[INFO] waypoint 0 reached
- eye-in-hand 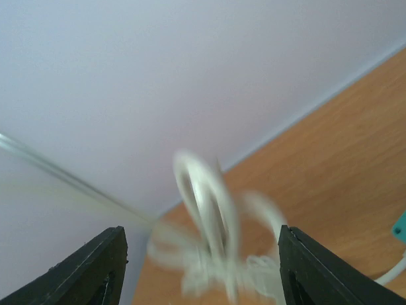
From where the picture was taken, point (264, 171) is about 58.3 centimetres away.
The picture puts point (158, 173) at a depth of 79.8 centimetres.
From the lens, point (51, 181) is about 81.4 centimetres away.
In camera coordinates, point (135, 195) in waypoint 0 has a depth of 88.2 centimetres.
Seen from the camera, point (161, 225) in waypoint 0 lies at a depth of 84.6 centimetres.
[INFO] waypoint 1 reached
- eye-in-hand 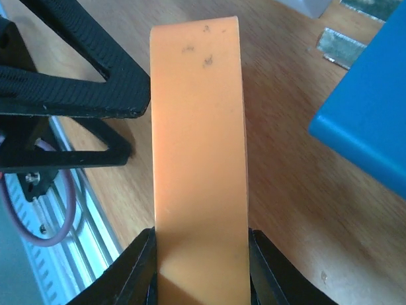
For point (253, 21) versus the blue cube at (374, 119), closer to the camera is the blue cube at (374, 119).
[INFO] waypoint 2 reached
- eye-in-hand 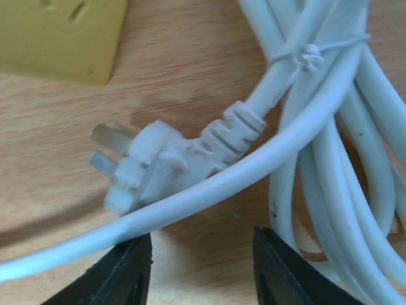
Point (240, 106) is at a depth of 7.8 centimetres.
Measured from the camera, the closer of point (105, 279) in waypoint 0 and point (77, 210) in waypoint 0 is point (105, 279) in waypoint 0.
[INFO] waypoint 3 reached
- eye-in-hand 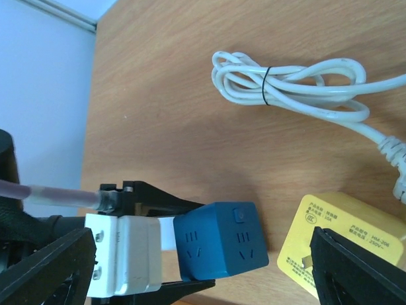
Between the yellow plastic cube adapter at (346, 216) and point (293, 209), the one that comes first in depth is the yellow plastic cube adapter at (346, 216).
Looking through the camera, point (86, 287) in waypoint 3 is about 8.9 centimetres away.
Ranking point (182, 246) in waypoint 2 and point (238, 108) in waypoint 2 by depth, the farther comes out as point (182, 246) in waypoint 2.
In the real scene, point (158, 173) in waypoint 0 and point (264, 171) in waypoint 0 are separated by 34.9 centimetres, point to point.
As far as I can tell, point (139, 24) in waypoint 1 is 17.1 centimetres from the camera.
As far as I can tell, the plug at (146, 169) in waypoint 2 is 7.9 centimetres from the camera.
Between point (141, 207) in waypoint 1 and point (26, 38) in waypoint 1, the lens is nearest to point (141, 207) in waypoint 1.
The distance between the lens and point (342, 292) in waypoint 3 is 7.9 centimetres.
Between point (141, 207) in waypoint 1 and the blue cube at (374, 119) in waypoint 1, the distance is 15.3 centimetres.
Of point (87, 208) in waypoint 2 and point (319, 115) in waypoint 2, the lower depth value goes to point (319, 115) in waypoint 2.
